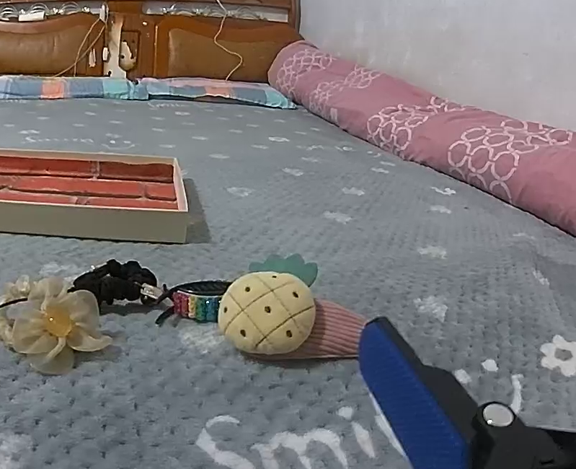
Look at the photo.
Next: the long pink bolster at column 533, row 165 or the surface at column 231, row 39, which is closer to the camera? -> the long pink bolster at column 533, row 165
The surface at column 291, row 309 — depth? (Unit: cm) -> 26.5 centimetres
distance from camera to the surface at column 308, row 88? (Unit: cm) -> 167.8 centimetres
